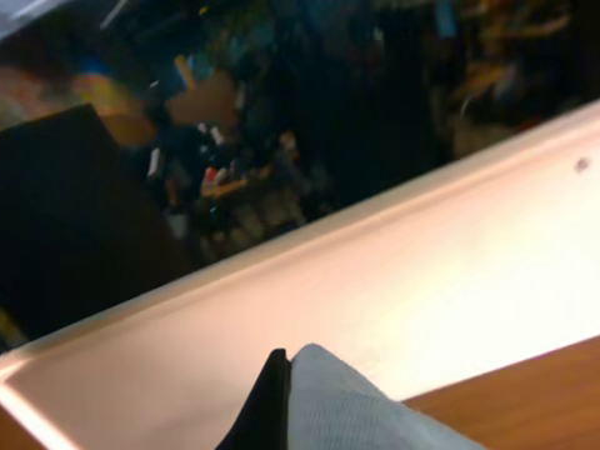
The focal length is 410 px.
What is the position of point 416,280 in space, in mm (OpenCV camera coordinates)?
(189, 90, 654)

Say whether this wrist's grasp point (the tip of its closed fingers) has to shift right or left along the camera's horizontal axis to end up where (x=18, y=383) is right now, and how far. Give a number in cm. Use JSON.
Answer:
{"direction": "left", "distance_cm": 51.4}

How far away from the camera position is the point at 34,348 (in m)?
0.711

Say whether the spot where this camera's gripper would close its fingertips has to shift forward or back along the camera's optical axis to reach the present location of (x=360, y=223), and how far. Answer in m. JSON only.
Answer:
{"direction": "forward", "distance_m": 0.517}

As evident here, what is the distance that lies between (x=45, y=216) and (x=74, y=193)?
0.087 metres

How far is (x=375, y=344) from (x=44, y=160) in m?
0.811

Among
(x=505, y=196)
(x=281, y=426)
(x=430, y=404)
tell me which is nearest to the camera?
(x=281, y=426)

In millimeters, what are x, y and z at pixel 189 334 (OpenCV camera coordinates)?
(-189, 187, 695)

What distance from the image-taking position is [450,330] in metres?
0.699

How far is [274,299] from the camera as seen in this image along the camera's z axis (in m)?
0.667

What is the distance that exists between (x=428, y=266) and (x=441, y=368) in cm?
22.0

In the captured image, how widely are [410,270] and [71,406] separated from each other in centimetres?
67.7

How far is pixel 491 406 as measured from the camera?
26.58 inches

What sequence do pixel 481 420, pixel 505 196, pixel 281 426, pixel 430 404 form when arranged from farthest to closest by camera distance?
pixel 430 404
pixel 481 420
pixel 505 196
pixel 281 426

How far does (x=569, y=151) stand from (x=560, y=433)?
41.4cm

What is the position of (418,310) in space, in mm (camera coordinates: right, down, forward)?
(198, 144, 680)

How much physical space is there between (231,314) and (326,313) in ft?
0.521

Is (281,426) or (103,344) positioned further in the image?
(103,344)

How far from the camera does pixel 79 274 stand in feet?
2.938

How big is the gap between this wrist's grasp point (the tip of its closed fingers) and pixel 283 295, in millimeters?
576

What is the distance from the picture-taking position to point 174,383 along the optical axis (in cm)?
74.1

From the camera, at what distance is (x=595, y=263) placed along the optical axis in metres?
0.646

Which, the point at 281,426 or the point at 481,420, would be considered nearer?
the point at 281,426

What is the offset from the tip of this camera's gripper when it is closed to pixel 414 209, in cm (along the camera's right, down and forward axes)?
(17.1, -5.7, 50.8)

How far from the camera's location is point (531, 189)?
0.591 m

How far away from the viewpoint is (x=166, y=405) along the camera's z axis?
30.05 inches

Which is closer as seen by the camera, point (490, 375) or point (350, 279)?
point (350, 279)
